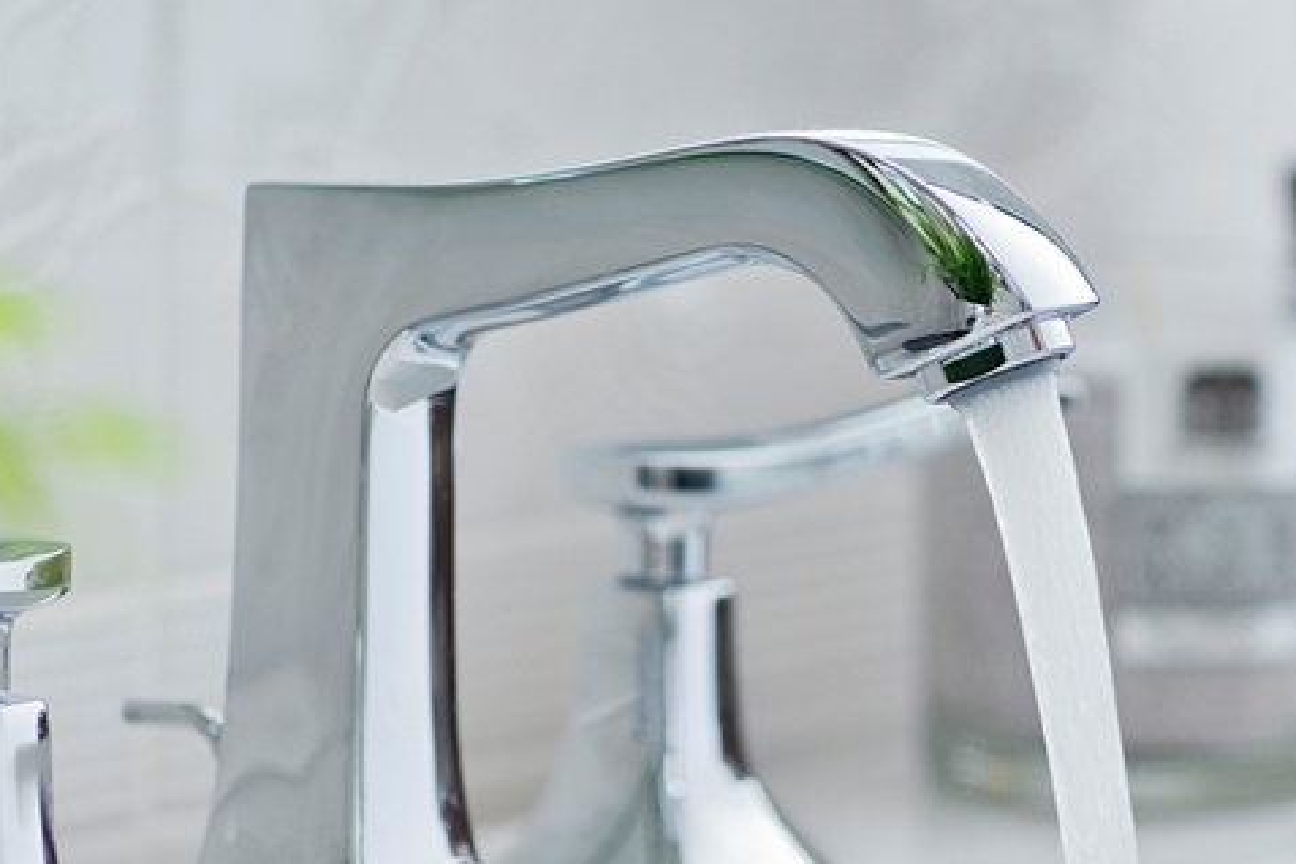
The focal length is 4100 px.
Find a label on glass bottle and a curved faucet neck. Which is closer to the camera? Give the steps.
Label on glass bottle: at (1210, 520), depth ≈ 83.3 cm
Curved faucet neck: at (392, 484), depth ≈ 66.5 cm
Comparison: 66.5 < 83.3
Closer: curved faucet neck
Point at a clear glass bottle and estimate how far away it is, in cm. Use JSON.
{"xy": [1183, 542], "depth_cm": 83.1}
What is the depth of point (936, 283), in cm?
58.9
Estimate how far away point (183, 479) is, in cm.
73.0
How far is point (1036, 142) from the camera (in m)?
0.924
